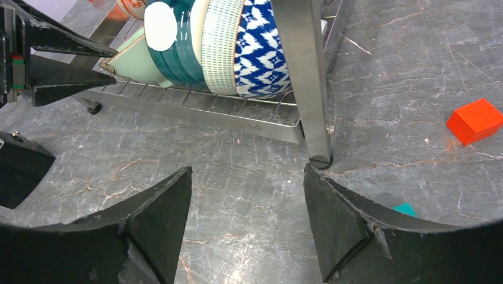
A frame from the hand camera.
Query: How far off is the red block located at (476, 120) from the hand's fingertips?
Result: 19.7 cm.
